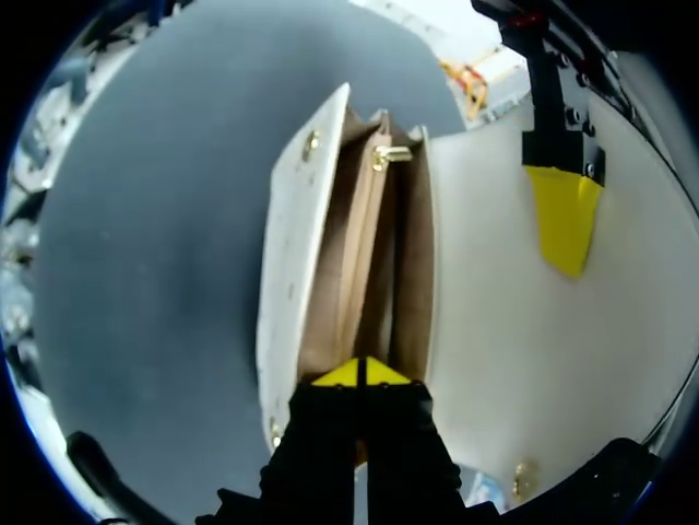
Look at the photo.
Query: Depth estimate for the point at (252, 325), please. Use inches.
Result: 6.9 in
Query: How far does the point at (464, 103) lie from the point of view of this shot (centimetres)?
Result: 222.3 cm
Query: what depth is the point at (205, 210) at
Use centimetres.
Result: 16.3 cm
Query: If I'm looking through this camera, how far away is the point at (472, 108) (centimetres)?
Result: 218.8 cm
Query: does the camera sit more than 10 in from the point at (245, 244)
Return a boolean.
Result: false
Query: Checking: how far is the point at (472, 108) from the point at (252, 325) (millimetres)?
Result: 3311 mm
